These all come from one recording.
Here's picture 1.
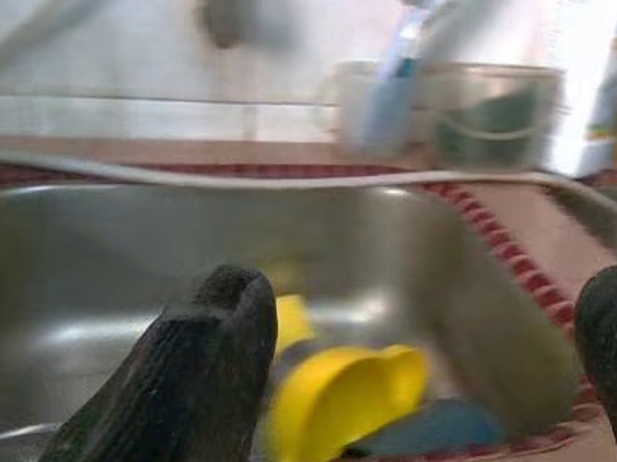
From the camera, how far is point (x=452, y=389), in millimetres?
Around 476 mm.
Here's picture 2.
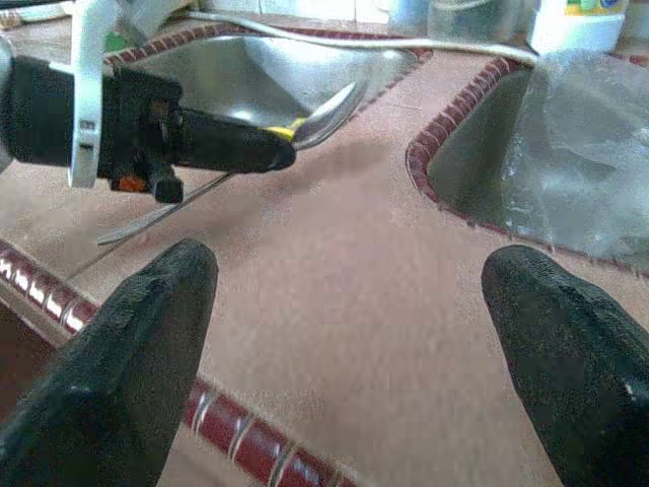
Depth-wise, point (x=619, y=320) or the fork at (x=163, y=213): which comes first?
Should be point (x=619, y=320).
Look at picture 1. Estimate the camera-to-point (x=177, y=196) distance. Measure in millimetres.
About 515 mm.
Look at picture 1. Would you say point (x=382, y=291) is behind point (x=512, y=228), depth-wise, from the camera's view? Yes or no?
Yes.
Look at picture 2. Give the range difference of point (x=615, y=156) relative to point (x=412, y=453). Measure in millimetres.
Something like 265 mm.
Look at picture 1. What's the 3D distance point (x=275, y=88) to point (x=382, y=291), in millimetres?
Roughly 212 mm.
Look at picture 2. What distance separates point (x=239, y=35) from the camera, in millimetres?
That's 653 mm.
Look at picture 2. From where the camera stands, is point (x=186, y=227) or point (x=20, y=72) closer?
That would be point (x=20, y=72).
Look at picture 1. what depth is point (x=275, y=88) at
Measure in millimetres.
Approximately 579 mm.
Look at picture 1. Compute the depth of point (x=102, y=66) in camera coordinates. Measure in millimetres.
Depth: 550 mm.
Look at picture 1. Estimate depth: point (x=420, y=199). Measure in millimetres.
525 mm from the camera.
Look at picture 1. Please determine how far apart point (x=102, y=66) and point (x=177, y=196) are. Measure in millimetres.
~137 mm
